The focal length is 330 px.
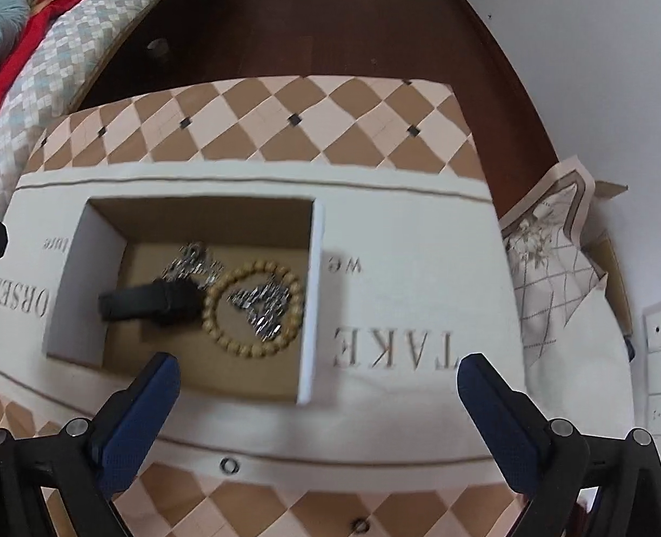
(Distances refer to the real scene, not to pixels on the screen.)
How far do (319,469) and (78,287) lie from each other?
21.7 centimetres

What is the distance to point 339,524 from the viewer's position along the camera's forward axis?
190 millimetres

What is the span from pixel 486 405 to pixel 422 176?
24.2 centimetres

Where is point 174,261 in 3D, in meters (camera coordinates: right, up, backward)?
(-0.128, 0.006, -0.253)

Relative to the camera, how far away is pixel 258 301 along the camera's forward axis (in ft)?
0.795

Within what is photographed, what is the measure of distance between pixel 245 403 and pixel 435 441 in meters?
0.142

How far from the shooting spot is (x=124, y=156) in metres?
0.293

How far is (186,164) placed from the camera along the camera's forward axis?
11.36 inches

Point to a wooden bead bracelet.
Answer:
(254,309)

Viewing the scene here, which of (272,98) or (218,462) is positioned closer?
(218,462)

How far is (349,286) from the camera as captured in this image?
0.252 metres

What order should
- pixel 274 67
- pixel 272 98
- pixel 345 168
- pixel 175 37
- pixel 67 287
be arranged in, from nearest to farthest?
pixel 67 287 < pixel 345 168 < pixel 272 98 < pixel 274 67 < pixel 175 37

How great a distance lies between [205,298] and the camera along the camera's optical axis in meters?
0.239

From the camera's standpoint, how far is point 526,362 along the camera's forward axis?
51.6cm

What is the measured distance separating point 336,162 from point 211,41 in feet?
3.975

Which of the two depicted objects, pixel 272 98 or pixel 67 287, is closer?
pixel 67 287

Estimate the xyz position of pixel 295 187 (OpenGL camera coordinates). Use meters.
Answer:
(-0.030, 0.070, -0.282)

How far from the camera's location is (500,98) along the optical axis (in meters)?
0.984

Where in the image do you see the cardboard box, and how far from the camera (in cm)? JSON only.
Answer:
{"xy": [310, 296], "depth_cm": 17.6}
